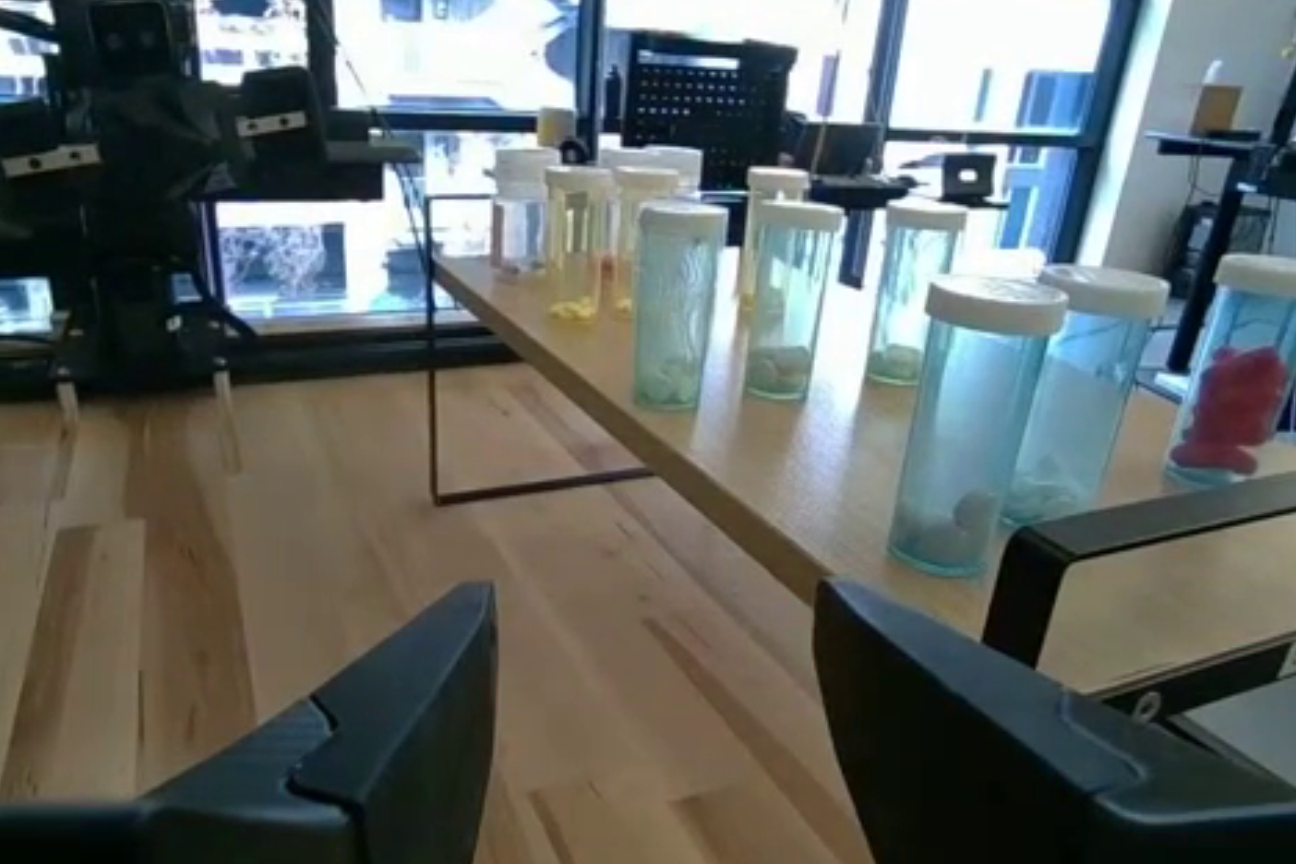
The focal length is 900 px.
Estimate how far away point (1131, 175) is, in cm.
449.2
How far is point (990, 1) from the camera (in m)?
4.073
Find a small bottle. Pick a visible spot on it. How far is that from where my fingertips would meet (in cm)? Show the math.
Where the fingertips would meet: pixel (672, 613), depth: about 10.9 cm
Small bottle: pixel (995, 317), depth: about 19.2 cm
Ahead = object depth - fingertip depth = 19.2 - 10.9 = 8.3 cm
Right of the fingertips: about 7.7 cm
Down from the fingertips: about -4.9 cm
Straight-line distance = sqrt(ahead^2 + right^2 + down^2) = sqrt(8.3^2 + 7.7^2 + (-4.9)^2) = 12.3 cm
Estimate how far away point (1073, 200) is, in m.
4.572
